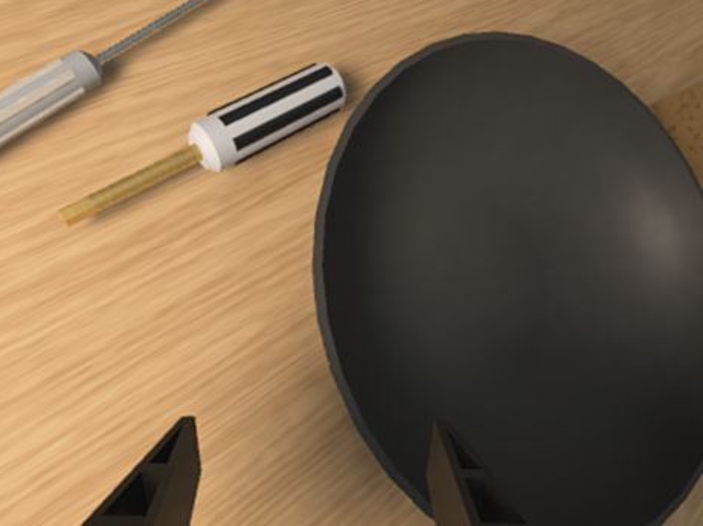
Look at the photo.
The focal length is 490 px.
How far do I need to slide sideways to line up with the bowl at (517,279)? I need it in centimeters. 8.9 centimeters right or so.
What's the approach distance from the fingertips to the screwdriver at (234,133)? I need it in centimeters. 8.8 centimeters forward.
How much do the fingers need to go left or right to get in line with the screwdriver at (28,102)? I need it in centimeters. It comes to 9.1 centimeters left.
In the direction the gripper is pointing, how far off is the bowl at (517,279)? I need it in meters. 0.110 meters forward.
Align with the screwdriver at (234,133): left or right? I'd say left.
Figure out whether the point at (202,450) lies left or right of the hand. From what I can see, left.
